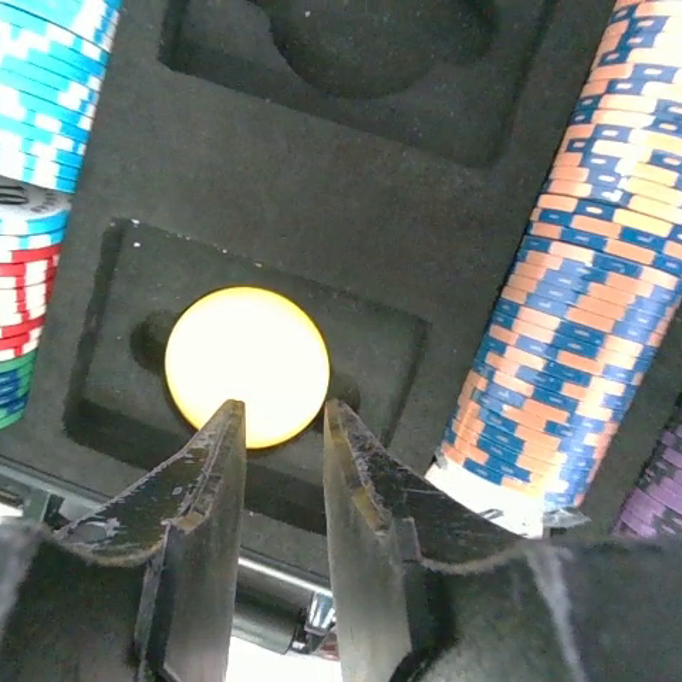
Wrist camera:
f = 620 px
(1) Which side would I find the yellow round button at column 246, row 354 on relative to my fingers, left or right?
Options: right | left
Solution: left
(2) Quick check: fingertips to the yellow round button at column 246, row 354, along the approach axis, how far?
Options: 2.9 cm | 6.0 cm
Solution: 2.9 cm
